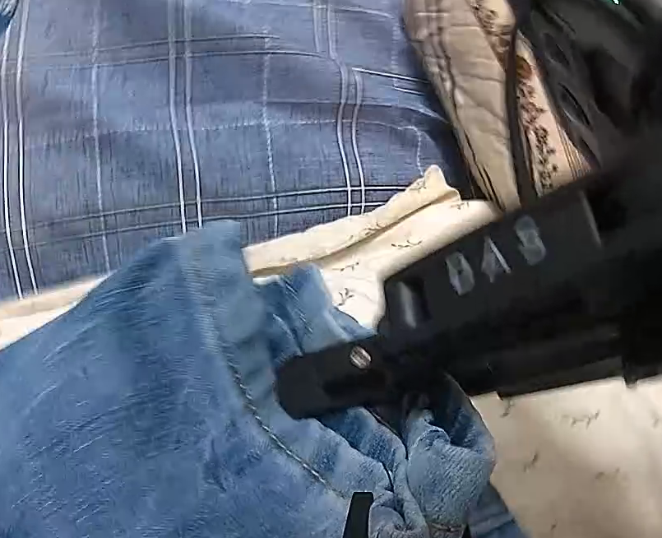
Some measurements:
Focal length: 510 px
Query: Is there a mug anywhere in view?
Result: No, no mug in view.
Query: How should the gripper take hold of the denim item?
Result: Pinch a fold and lift slowly.
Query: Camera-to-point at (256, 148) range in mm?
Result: 422 mm.
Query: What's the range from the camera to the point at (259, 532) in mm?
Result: 106 mm.
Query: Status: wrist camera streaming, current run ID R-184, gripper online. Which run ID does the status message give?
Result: The run ID is R-184.
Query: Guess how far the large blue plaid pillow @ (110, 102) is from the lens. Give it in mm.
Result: 369 mm.
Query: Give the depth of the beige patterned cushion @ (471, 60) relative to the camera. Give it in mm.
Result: 432 mm.
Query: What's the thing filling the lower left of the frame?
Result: It's a piece of blue denim-like fabric with a stitched seam, probably a garment.
